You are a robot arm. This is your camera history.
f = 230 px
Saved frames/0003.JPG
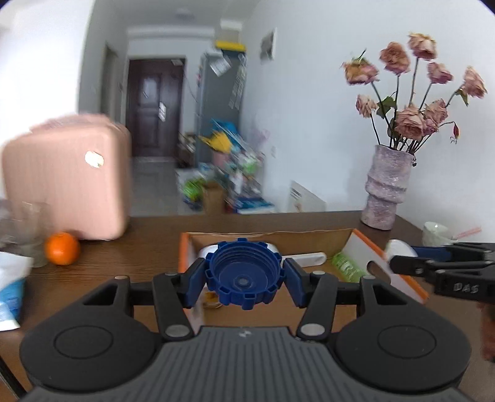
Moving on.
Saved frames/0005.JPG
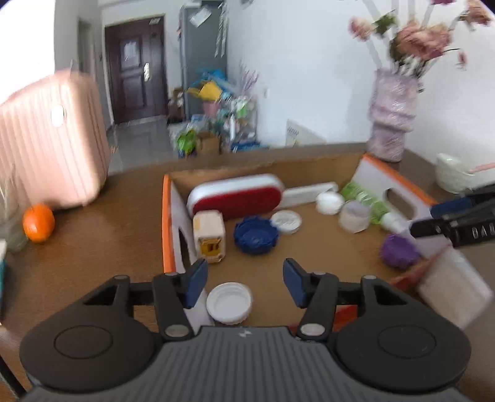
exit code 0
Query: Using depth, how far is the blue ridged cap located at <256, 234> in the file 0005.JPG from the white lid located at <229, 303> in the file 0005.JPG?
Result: 9.5 cm or so.
